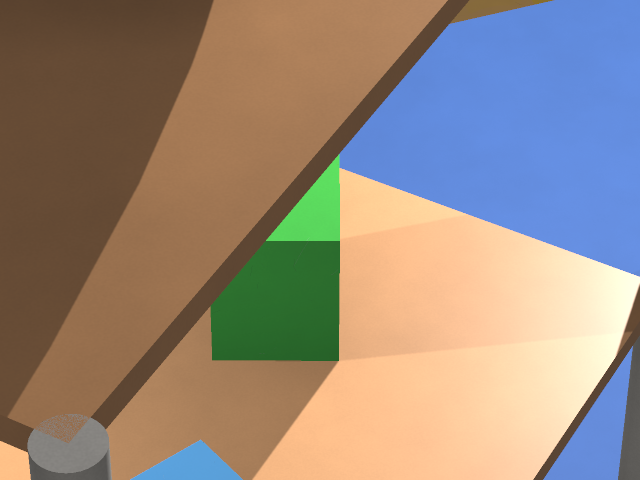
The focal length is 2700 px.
Prompt: Given the point at 263,122 and the point at 535,404, return the one farther from the camera.
Response: the point at 535,404

Prompt: Given the point at 123,429 and the point at 587,220, return the one farther from the camera.
Response: the point at 587,220

Prompt: Could you tell me how far apart the point at 265,278 and the point at 587,220 really are? A rough figure will do. Don't use digits.
Response: twenty-two inches

Prompt: Estimate the camera's range to the point at 133,412. A rough figure will do. Don't use digits.
Response: forty inches

